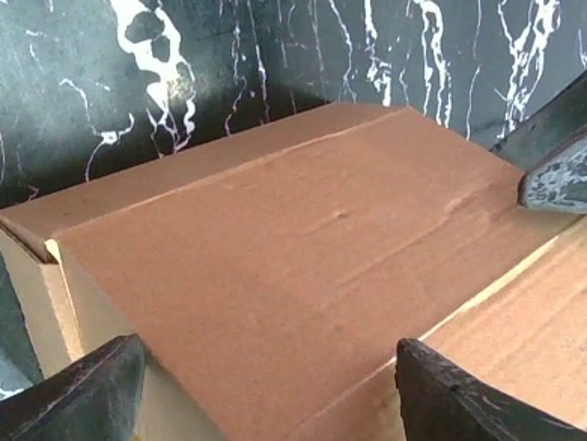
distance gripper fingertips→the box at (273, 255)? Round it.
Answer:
4 centimetres.
